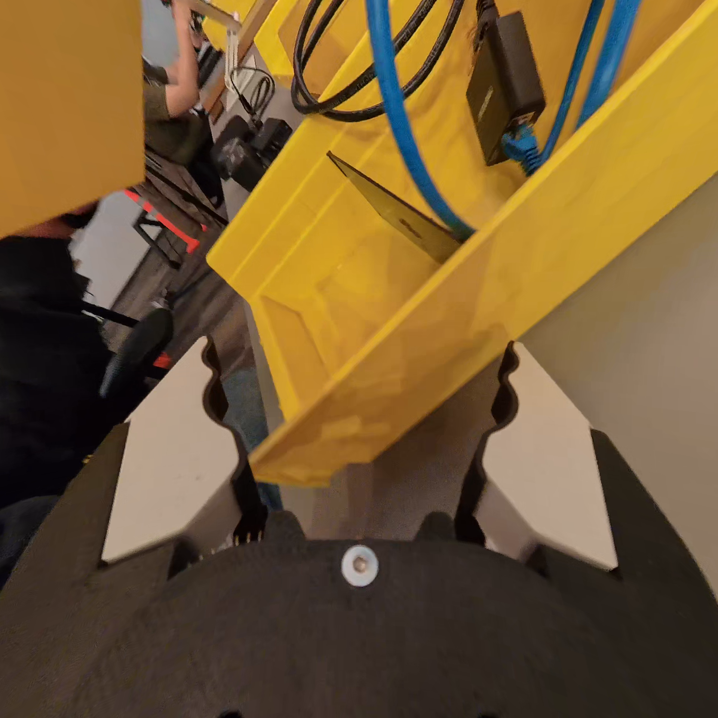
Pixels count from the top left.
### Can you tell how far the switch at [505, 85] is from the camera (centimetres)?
15.7

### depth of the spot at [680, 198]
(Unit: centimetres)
13.8

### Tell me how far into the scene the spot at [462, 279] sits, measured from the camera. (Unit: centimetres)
11.1

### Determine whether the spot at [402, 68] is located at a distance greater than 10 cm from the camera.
Yes.

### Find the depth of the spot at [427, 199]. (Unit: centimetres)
13.0

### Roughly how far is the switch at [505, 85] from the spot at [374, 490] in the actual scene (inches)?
9.7

